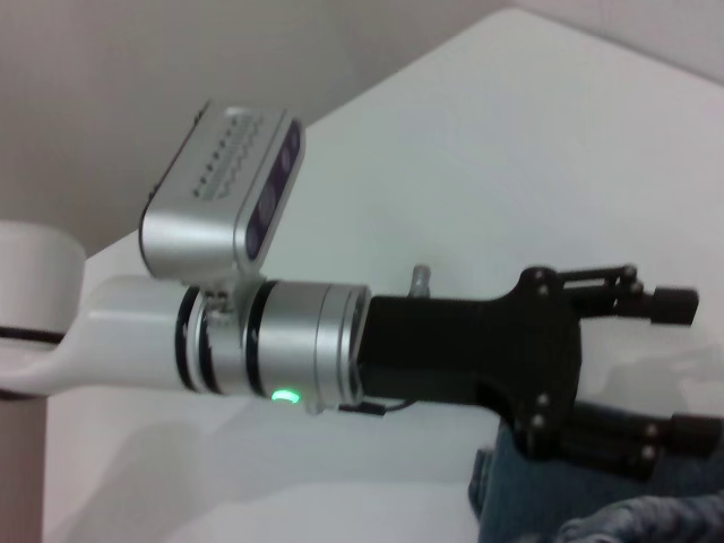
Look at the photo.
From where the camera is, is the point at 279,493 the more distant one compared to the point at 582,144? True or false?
False.
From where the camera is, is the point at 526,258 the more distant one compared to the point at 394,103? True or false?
False.
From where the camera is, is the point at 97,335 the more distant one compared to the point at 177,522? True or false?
False.
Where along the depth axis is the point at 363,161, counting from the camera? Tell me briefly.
Around 64.6 centimeters.
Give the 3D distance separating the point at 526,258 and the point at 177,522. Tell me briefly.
Around 29.0 centimeters, point to point.
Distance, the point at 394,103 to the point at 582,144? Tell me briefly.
roughly 22.4 centimeters
